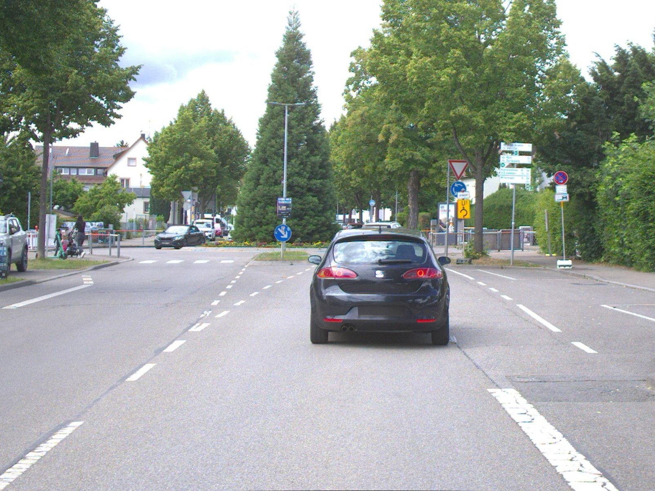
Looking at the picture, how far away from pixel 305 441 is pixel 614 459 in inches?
83.8

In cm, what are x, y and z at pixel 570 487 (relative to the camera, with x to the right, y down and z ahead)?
(141, 140, 815)

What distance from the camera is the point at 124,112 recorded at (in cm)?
4691

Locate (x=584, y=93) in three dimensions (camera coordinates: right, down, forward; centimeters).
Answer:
(871, -512, 4740)

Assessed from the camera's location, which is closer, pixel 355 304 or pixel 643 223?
pixel 355 304

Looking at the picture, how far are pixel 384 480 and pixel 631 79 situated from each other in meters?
39.6

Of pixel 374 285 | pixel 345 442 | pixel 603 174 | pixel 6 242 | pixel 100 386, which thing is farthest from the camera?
pixel 603 174

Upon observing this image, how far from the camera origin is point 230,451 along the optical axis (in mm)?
9367

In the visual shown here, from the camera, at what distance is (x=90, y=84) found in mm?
45161

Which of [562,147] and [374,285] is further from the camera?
[562,147]

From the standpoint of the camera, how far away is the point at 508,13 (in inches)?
1844

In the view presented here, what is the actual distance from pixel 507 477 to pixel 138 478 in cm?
222

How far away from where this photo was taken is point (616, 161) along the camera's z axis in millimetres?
46119

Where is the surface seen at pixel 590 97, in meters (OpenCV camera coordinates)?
(8.65, -4.82, 45.90)

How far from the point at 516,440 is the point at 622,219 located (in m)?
34.2

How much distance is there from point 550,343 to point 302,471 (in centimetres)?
961

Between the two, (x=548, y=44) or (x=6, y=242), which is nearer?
(x=6, y=242)

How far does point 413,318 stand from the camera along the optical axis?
52.8 ft

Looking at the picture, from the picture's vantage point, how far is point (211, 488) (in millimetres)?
8077

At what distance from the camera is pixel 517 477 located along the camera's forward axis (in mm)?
8524

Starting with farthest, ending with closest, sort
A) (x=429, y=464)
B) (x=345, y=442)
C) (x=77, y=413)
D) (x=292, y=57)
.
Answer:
(x=292, y=57) → (x=77, y=413) → (x=345, y=442) → (x=429, y=464)

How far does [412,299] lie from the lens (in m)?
16.3

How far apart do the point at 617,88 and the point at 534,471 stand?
3934cm
